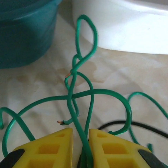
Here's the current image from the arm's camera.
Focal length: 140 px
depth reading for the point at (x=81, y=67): 137 millimeters
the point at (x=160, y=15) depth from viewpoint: 96 millimeters
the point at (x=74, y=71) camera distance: 128 millimeters
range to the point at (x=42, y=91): 120 millimeters
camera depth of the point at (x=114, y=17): 102 millimeters
